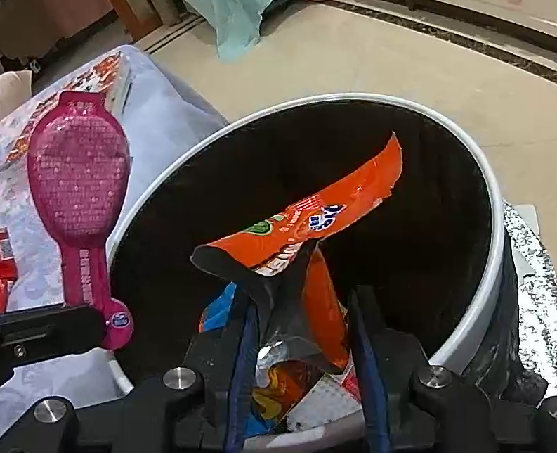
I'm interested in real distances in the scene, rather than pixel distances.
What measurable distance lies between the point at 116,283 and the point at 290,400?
0.14 metres

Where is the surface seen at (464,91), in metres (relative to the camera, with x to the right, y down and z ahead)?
(0.480, -0.342, 1.002)

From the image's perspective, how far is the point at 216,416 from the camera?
0.07 meters

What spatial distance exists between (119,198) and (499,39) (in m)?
1.26

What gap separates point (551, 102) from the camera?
0.84 meters

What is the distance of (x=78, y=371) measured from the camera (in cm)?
22.1

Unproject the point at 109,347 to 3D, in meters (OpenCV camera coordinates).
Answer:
(-0.070, 0.051, 0.167)

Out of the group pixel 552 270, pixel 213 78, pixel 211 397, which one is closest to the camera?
pixel 211 397

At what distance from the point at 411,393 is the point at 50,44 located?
412.9 centimetres

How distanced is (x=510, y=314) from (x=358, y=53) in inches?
53.49

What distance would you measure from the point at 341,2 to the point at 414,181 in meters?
1.73

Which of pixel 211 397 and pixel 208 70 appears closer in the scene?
pixel 211 397

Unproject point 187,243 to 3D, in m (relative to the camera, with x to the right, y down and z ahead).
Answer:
(-0.058, 0.011, 0.272)

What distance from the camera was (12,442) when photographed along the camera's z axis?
0.196 feet

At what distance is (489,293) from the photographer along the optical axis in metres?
0.14

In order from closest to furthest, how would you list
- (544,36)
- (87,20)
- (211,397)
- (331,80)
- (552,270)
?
1. (211,397)
2. (552,270)
3. (544,36)
4. (331,80)
5. (87,20)

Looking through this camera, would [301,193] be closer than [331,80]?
Yes

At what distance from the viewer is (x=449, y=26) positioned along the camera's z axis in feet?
3.97

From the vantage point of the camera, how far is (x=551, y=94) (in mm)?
858

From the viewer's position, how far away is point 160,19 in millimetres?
2524

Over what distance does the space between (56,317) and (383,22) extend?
60.75 inches

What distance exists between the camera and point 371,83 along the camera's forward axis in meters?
1.20

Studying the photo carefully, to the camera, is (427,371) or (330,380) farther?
(330,380)
